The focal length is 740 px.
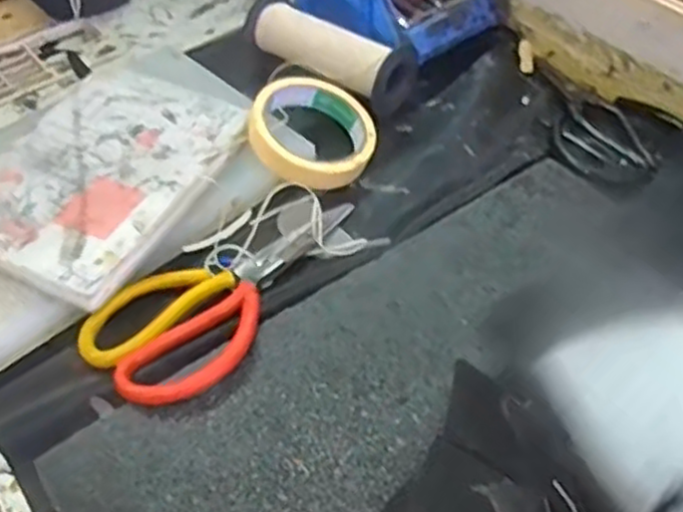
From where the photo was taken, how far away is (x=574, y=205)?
1.693ft

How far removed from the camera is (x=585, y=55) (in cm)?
62.9

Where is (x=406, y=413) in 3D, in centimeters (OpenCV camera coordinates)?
(3.6, 8.9, 41.3)

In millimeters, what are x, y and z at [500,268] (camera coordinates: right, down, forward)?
(102, 8, 479)

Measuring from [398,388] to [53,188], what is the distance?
28.9 centimetres

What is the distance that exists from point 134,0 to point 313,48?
22.7 cm

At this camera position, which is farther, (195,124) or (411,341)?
(195,124)

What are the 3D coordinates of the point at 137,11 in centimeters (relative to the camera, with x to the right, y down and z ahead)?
(-20.6, -24.6, 73.9)

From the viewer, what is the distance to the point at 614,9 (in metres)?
0.588

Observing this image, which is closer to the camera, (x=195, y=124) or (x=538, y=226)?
(x=538, y=226)

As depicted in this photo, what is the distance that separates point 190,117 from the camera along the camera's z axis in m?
0.571

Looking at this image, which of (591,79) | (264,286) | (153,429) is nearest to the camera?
(153,429)

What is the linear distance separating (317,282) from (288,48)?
0.262 meters

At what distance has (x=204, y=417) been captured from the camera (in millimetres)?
415

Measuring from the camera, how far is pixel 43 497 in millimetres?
389

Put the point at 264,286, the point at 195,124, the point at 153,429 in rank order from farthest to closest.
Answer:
the point at 195,124 → the point at 264,286 → the point at 153,429

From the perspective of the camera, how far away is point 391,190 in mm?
561

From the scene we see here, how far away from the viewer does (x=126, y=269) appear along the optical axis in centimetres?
48.1

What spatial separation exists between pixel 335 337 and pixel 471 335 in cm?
8.2

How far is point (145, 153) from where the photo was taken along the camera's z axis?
0.544m

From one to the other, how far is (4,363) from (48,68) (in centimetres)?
33.0

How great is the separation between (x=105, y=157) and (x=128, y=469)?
9.77 inches
